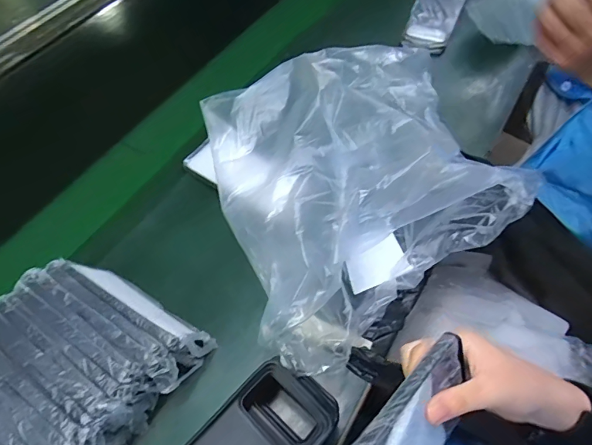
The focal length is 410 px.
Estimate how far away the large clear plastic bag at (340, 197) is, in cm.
50.0
